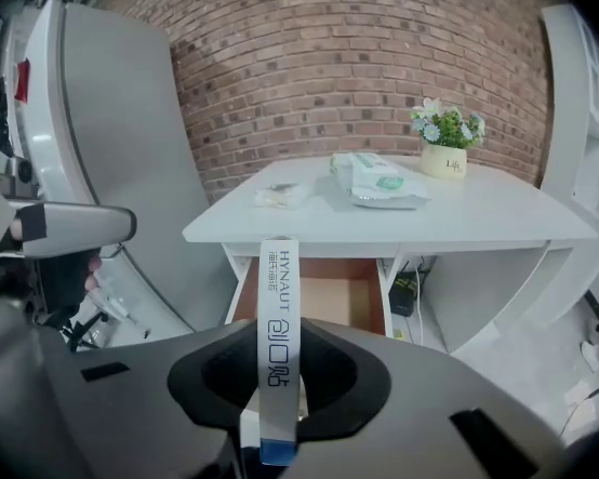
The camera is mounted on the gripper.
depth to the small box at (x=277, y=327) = 8 cm
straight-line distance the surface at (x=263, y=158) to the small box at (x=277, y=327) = 74 cm
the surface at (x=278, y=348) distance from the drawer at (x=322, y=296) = 31 cm
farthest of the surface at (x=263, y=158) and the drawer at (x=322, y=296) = the surface at (x=263, y=158)
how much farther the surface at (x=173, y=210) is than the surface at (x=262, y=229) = 34 cm
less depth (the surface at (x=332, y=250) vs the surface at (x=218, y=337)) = the surface at (x=218, y=337)
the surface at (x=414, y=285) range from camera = 81 cm
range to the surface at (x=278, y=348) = 9 cm
